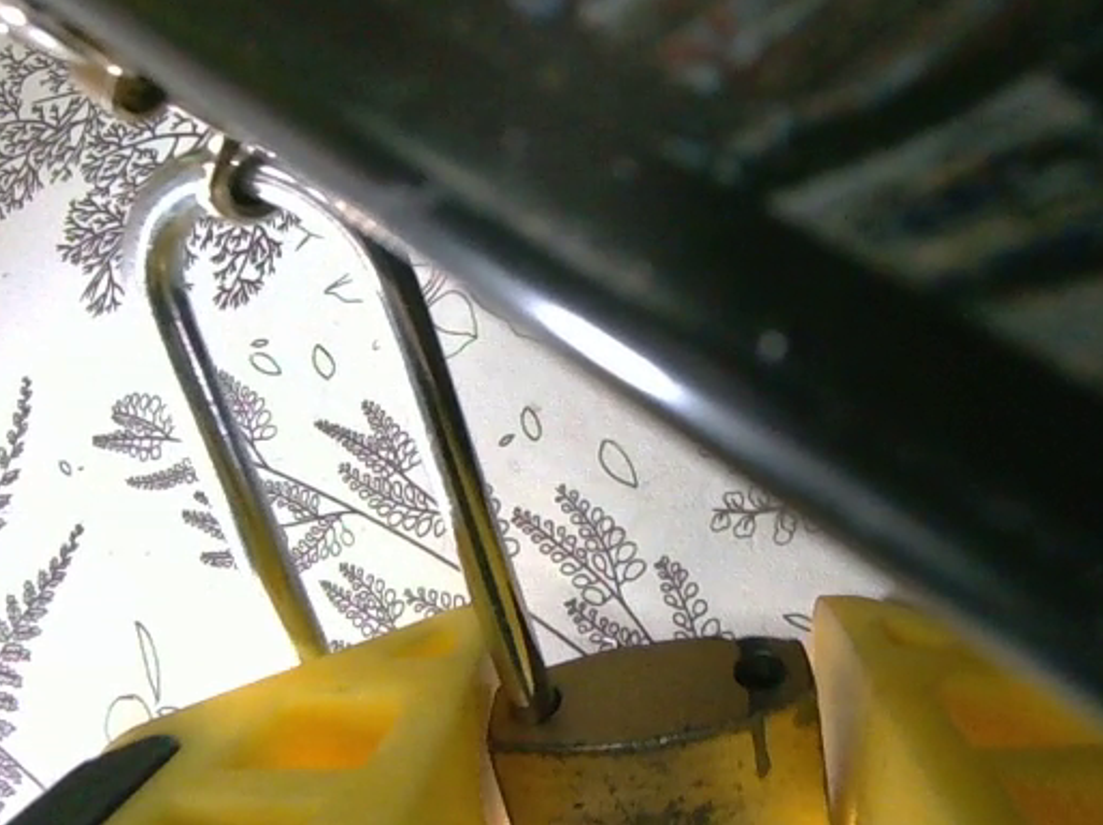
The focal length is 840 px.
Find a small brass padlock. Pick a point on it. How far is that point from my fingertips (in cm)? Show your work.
Where the fingertips would meet: at (668, 641), depth ≈ 9.3 cm
Small brass padlock: at (678, 740), depth ≈ 7.4 cm
Ahead = object depth − fingertip depth = 7.4 − 9.3 = -1.9 cm
Right of the fingertips ≈ 0.1 cm
Down from the fingertips ≈ 0.1 cm
Distance = √(ahead² + right² + down²) = √((-1.9)² + 0.1² + 0.1²) = 1.9 cm
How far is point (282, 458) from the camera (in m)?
0.120
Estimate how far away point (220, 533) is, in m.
0.121
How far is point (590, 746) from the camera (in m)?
0.074
